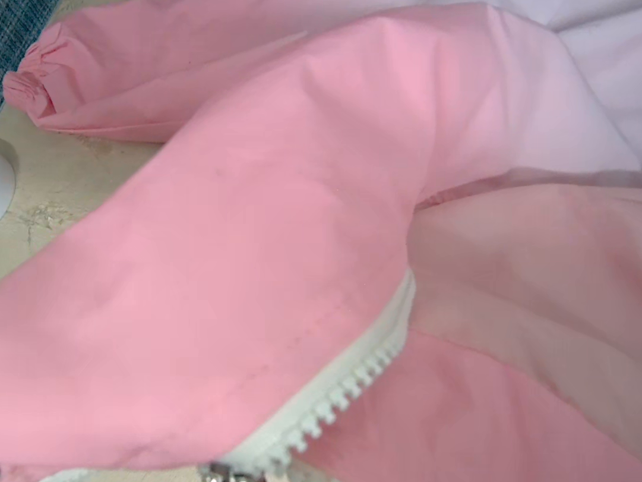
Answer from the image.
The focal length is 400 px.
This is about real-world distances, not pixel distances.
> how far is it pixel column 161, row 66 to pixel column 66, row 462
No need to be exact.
Approximately 38 cm.
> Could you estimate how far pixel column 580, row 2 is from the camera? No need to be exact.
Approximately 36 cm.
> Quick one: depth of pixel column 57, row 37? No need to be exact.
Approximately 38 cm.
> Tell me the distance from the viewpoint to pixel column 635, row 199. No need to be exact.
Approximately 27 cm.
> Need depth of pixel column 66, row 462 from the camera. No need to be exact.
Approximately 7 cm.
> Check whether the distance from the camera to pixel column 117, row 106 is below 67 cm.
Yes.
